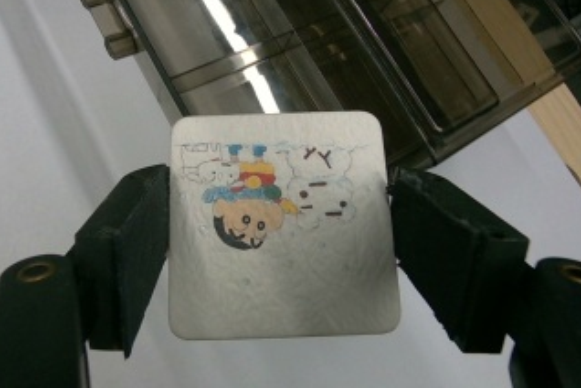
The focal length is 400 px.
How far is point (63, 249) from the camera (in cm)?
20.4
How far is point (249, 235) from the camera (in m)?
0.090
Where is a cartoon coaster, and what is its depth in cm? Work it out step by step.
Position in the image: (282, 271)
Opposite edges: (171, 229), (390, 221)
Apparent size = sqrt((390 - 171)^2 + (229 - 221)^2) = 219 px
True size ≈ 5.0 cm
Depth = focal length * true size / apparent size = 400 * 5.0 / 219 = 9.1 cm
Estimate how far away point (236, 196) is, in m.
0.092
